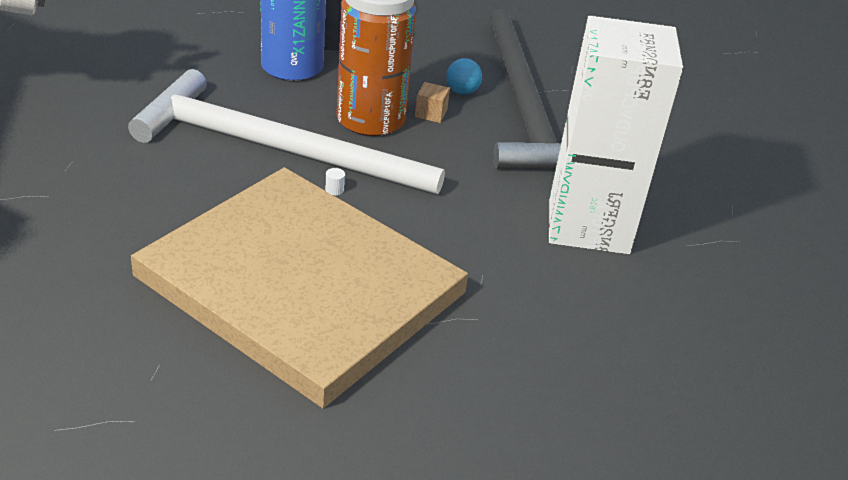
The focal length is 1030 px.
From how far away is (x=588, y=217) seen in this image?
0.942 metres

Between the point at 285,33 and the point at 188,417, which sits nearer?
the point at 188,417

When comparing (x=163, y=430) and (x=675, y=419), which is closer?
(x=163, y=430)

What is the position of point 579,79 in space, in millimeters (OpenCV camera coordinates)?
(135, -139, 895)

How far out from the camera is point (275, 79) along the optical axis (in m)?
1.149

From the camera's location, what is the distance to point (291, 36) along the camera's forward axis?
1107mm

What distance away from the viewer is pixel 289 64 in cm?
112.8

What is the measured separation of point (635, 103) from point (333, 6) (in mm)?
446

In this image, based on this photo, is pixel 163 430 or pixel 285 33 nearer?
pixel 163 430

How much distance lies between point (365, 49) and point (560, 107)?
26.1 cm

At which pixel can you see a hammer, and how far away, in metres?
[527,103], 1.114 metres

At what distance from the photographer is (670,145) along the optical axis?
44.03 inches

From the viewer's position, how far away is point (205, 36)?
47.60 inches

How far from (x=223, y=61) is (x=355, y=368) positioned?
1.673 ft

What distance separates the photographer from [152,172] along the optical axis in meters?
0.995

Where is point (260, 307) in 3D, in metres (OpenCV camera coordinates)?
(-0.131, 0.054, 0.829)

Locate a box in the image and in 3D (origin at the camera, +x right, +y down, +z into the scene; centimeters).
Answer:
(613, 133), at (16.2, -9.1, 88.4)

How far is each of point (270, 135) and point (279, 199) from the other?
11.2 cm

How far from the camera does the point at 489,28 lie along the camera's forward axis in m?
1.291
